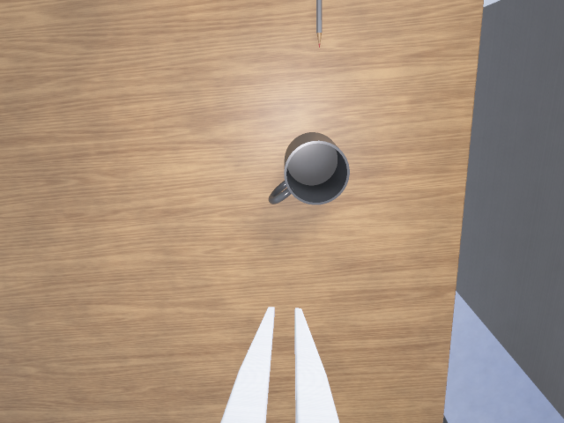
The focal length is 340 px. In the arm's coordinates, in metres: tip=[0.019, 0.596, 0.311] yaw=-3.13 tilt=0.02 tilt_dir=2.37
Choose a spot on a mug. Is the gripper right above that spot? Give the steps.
Mug: pixel (313, 171)
Where the gripper would land: (285, 169)
Gap right in the image ~ 0.040 m
Gap up in the image ~ 0.001 m
Image right, in the arm's axes = (cos(yaw), sin(yaw)) = (cos(-3.13), sin(-3.13)) = (-1.000, -0.012)
Image up, in the arm's axes = (-sin(yaw), cos(yaw)) = (0.012, -1.000)
Move = gap right * image right + gap up * image up = 0.040 * (-1.000, -0.012) + 0.001 * (0.012, -1.000) = (-0.040, -0.001) m
Goal = tip + move = (0.019, 0.596) + (-0.040, -0.001) = (-0.021, 0.595) m
Length of the move = sqrt((-0.040)**2 + (-0.001)**2) = 0.040 m
Lined up (within 0.02 m)? 0.040 >= 0.02, so no
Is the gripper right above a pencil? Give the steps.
Pencil: pixel (319, 19)
Where the gripper would land: (285, 169)
Gap right in the image ~ 0.036 m
Gap up in the image ~ 0.194 m
Image right, in the arm's axes = (cos(yaw), sin(yaw)) = (cos(-3.13), sin(-3.13)) = (-1.000, -0.012)
Image up, in the arm's axes = (-sin(yaw), cos(yaw)) = (0.012, -1.000)
Move = gap right * image right + gap up * image up = 0.036 * (-1.000, -0.012) + 0.194 * (0.012, -1.000) = (-0.034, -0.194) m
Goal = tip + move = (0.019, 0.596) + (-0.034, -0.194) = (-0.015, 0.402) m
Length of the move = sqrt((-0.034)**2 + (-0.194)**2) = 0.197 m
Lined up (within 0.02 m)? 0.197 >= 0.02, so no
